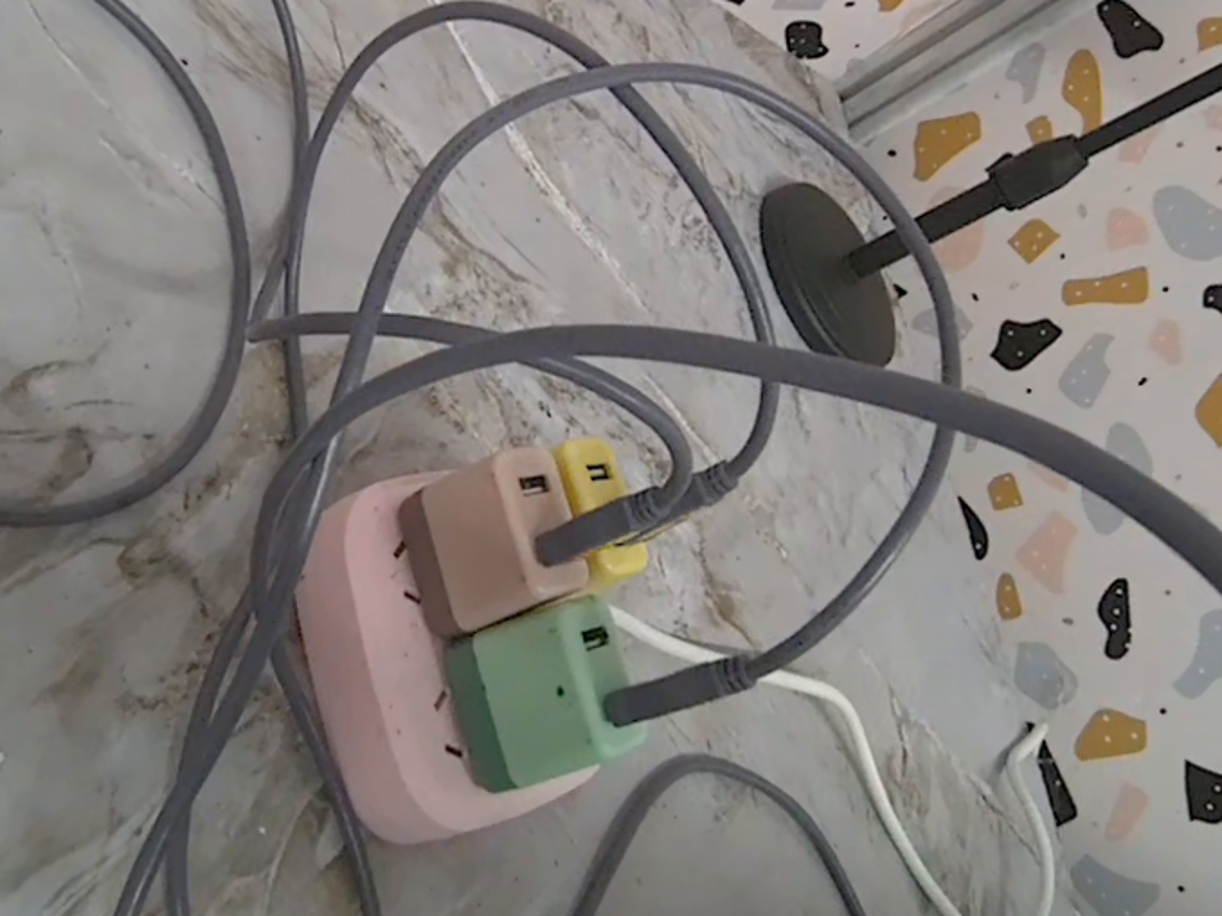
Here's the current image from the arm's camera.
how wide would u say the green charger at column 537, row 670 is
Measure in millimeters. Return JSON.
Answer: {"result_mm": 48}
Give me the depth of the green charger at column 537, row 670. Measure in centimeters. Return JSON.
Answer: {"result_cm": 33.1}
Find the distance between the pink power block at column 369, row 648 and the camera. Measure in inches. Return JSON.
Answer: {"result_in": 13.2}
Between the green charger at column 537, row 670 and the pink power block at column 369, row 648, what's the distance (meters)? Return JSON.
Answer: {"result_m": 0.046}
